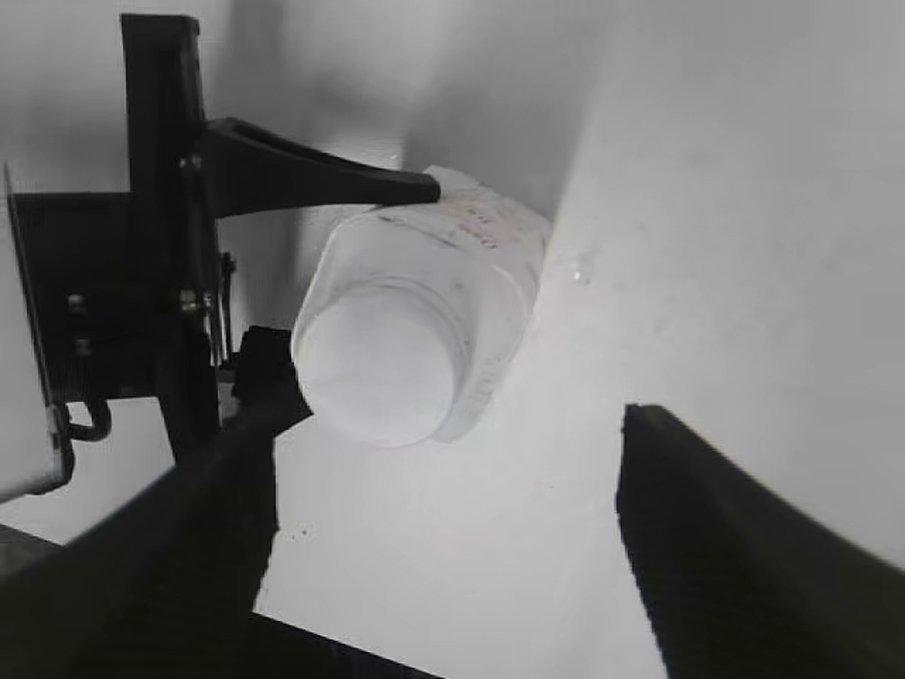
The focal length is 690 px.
whats the distance to the cap @ (379, 361) from the gripper fingers
About 4.6 cm.
